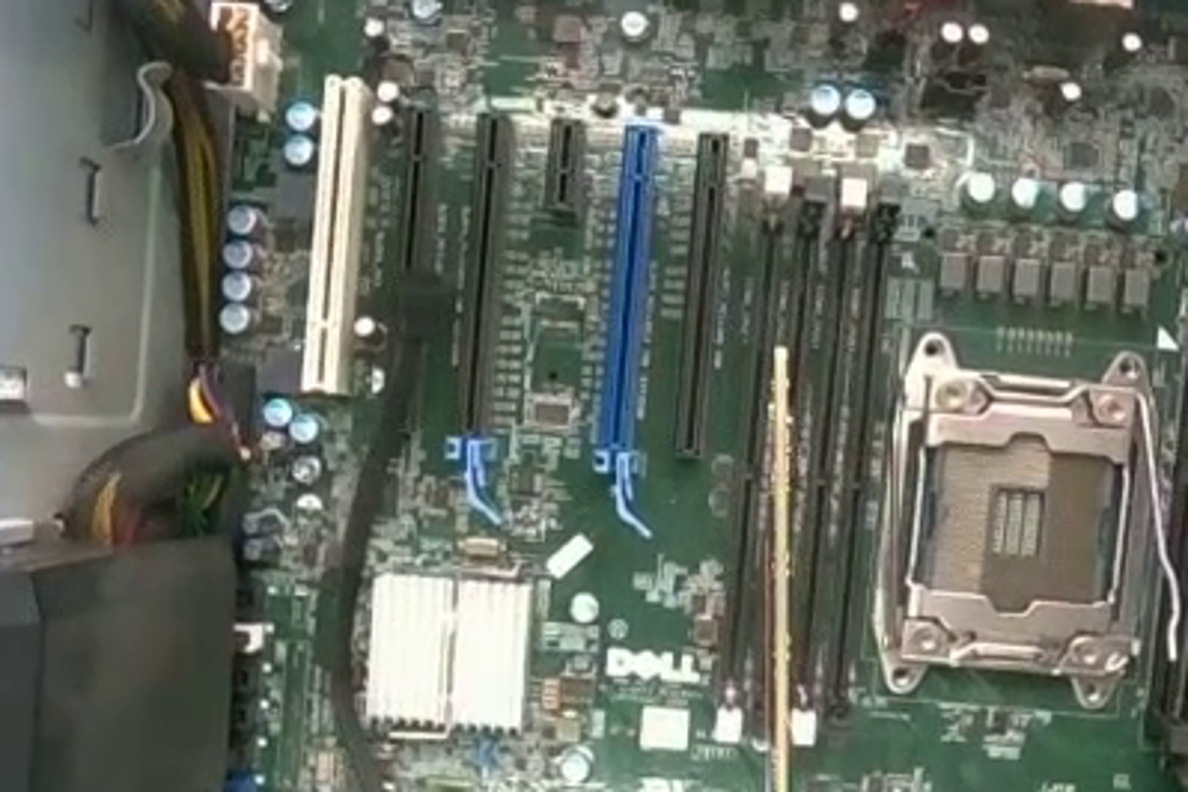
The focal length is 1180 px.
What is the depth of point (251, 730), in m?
0.338
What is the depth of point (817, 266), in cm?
33.2
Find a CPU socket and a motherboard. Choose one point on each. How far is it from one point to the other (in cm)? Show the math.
CPU socket: at (1013, 540), depth ≈ 33.6 cm
Motherboard: at (966, 206), depth ≈ 33.2 cm
Difference in the image plane ≈ 9.6 cm
Depth difference = 33.6 - 33.2 = 0.4 cm
Total distance = √(difference in the image plane² + depth difference²) = √(9.6² + 0.4²) = 9.6 cm
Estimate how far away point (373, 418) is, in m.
0.336
